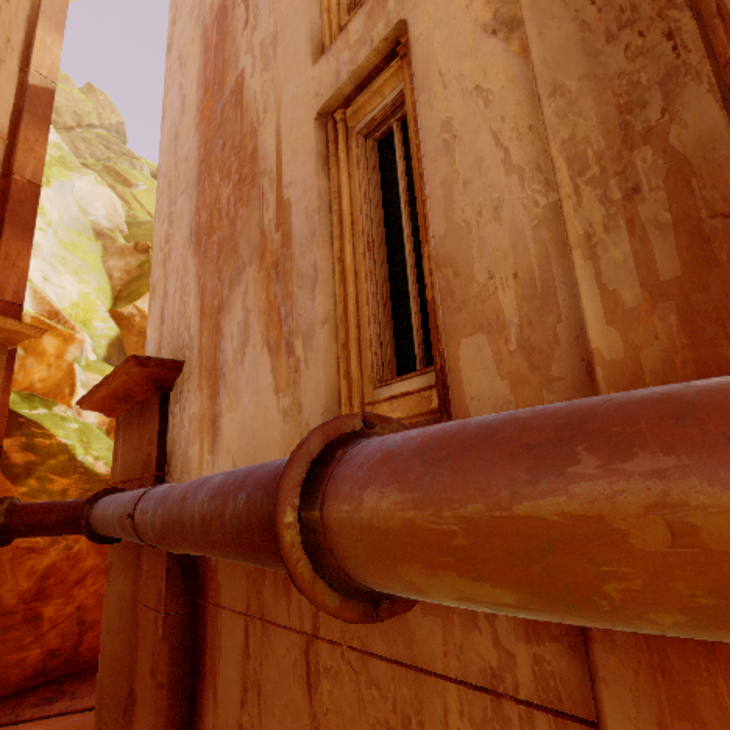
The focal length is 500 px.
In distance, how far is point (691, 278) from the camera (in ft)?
6.31

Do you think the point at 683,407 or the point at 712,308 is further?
the point at 712,308

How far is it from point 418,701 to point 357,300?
9.10 feet

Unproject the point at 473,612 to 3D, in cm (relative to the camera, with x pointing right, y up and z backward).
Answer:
(55, -126, -264)

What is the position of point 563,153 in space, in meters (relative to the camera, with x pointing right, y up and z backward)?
(0.96, 1.02, -2.40)

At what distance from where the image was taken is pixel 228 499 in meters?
2.43

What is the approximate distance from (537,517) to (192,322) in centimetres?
631

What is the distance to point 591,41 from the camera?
7.68 feet

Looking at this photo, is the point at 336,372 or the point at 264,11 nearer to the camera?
the point at 336,372

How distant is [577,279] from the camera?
2.28 meters

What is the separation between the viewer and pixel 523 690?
7.84ft

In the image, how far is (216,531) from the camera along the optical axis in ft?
8.28

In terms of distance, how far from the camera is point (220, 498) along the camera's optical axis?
253 centimetres

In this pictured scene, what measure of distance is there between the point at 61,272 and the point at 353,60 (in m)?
20.1

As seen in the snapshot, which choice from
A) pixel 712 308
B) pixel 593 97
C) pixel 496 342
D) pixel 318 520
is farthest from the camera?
pixel 496 342

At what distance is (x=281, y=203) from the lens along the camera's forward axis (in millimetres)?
5036

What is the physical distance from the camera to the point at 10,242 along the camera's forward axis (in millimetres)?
13407

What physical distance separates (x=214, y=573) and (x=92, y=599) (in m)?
12.2

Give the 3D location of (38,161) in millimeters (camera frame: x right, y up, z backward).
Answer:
(-9857, 6145, -14449)

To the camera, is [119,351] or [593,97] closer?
[593,97]

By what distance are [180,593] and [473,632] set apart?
152 inches

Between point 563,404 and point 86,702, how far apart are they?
47.1 feet

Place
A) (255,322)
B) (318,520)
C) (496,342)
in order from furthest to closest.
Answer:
1. (255,322)
2. (496,342)
3. (318,520)
